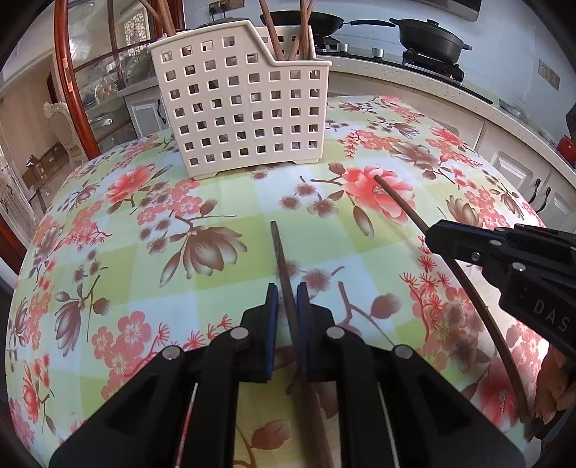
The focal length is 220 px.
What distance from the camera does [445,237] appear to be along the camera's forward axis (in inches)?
4.21

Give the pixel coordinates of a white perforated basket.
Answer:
(244,107)

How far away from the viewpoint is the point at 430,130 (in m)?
0.318

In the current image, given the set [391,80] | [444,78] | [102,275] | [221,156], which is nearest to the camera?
[102,275]

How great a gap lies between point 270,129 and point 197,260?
0.130 m

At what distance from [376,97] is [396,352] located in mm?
529

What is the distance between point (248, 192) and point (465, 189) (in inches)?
9.93

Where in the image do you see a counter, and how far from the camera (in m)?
(433, 91), 0.345 m

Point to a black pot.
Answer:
(428, 39)

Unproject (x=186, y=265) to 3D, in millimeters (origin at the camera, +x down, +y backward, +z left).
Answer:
(21, -148, 73)

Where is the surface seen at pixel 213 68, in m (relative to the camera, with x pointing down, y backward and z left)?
(-0.133, -0.132, 0.058)

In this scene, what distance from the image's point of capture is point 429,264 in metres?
0.142

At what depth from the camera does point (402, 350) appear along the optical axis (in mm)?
65

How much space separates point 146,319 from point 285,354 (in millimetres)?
94

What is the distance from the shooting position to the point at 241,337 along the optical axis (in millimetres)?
77

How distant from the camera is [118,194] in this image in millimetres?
215

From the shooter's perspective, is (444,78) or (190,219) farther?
(444,78)

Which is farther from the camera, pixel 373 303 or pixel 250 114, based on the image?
pixel 250 114

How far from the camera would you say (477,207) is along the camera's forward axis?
18.2 centimetres

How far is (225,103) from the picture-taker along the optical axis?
158 millimetres
